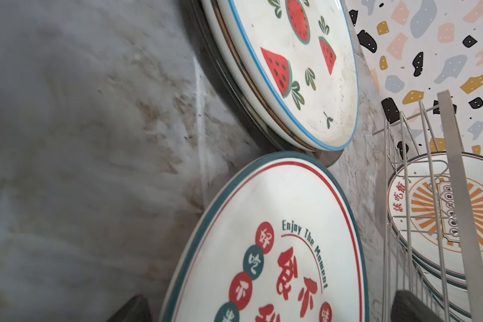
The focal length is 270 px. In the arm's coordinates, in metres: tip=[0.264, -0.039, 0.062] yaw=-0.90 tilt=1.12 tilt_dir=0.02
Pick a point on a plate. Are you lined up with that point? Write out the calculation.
Plate: at (265, 310)
Going straight down, the gripper lands at: (197, 303)
Gap right in the picture ≈ 0.057 m
Gap up in the picture ≈ -0.011 m
Picture right, in the arm's axes = (cos(yaw), sin(yaw)) = (cos(-0.90), sin(-0.90)) = (0.622, -0.783)
Picture up, in the arm's axes = (-sin(yaw), cos(yaw)) = (0.783, 0.622)
Move = gap right × picture right + gap up × picture up = 0.057 × (0.622, -0.783) + (-0.011) × (0.783, 0.622) = (0.027, -0.051) m
New position = tip + move = (0.264, -0.039) + (0.027, -0.051) = (0.291, -0.090) m
Distance to move = √(0.027² + (-0.051)²) = 0.058 m
Lined up (within 0.02 m)? 0.058 ≥ 0.02, so no
